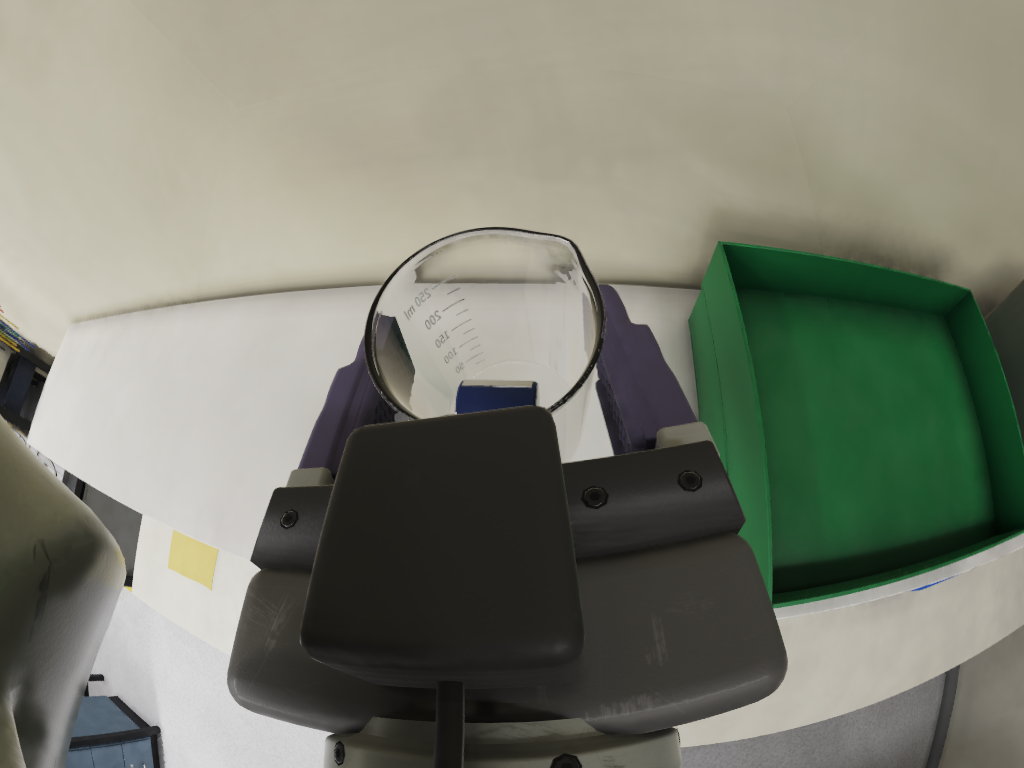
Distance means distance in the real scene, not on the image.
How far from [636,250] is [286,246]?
1.191 feet

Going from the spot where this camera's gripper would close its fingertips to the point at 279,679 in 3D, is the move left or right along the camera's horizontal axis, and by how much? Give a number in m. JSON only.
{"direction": "left", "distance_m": 0.031}

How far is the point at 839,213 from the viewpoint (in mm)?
253

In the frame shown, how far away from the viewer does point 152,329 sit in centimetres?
47.4

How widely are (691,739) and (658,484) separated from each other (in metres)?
0.821

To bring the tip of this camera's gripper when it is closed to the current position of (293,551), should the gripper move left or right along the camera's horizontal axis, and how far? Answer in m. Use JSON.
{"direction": "left", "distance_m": 0.035}

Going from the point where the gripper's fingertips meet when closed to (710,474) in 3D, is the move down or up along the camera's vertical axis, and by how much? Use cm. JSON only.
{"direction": "down", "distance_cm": 3.8}

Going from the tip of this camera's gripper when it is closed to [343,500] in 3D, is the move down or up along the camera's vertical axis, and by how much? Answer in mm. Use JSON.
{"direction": "down", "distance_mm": 36}

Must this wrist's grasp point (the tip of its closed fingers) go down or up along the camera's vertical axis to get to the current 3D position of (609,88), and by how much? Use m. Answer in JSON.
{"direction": "up", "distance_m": 0.172}

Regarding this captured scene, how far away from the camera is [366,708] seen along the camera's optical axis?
0.142 feet

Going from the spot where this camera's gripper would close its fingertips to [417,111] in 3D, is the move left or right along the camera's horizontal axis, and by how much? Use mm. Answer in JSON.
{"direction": "left", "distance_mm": 60}

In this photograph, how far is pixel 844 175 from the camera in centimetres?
21.9

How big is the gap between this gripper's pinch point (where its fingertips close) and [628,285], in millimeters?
274

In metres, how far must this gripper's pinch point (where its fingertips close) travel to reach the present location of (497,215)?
0.215

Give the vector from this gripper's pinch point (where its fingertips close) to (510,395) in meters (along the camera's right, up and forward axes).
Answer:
(0.006, -0.026, 0.017)

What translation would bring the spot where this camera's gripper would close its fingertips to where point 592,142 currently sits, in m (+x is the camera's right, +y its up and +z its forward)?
(0.065, 0.153, 0.097)

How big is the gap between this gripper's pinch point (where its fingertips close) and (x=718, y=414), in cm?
20.3

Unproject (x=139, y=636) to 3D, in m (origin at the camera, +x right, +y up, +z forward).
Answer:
(-2.318, -1.571, 1.402)

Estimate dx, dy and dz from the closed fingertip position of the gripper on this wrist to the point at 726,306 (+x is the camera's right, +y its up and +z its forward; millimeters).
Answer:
(159, 34, 101)

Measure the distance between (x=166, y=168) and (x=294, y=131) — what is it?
17.2 cm
